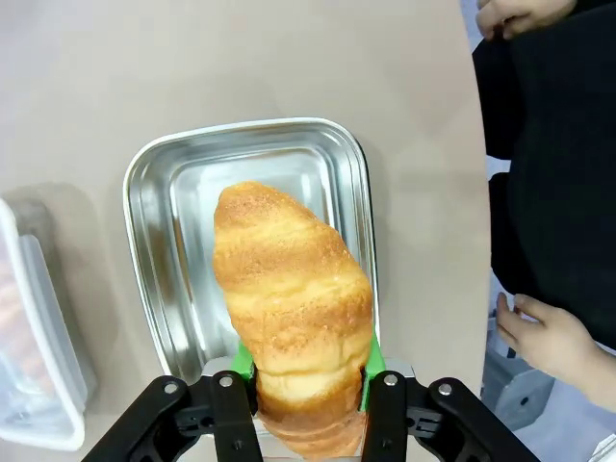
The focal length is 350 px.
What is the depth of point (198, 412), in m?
0.092
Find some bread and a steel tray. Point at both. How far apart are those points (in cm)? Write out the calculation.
Bread: pixel (289, 289), depth ≈ 10.6 cm
Steel tray: pixel (154, 250), depth ≈ 18.5 cm
Gap in the image plane ≈ 8.2 cm
Depth gap = 18.5 − 10.6 = 7.9 cm
Straight-line distance = √(gap in the image plane² + depth gap²) = √(8.2² + 7.9²) = 11.4 cm
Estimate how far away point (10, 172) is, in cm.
19.5
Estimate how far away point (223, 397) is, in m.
0.092
